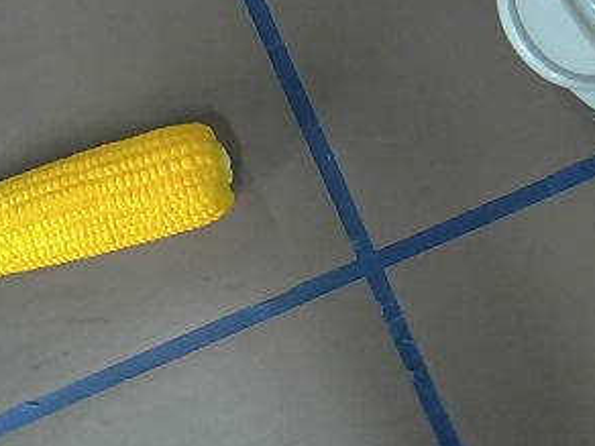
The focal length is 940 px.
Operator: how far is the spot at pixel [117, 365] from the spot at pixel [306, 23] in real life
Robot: 200 millimeters
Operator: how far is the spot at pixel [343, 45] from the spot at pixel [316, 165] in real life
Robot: 62 millimeters
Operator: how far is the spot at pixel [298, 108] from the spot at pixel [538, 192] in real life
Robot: 127 millimeters
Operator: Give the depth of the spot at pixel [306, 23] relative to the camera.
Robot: 476 millimeters
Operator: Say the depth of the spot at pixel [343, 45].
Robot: 477 millimeters
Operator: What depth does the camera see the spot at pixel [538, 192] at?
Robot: 481 millimeters
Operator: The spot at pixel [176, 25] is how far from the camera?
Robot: 475 millimeters
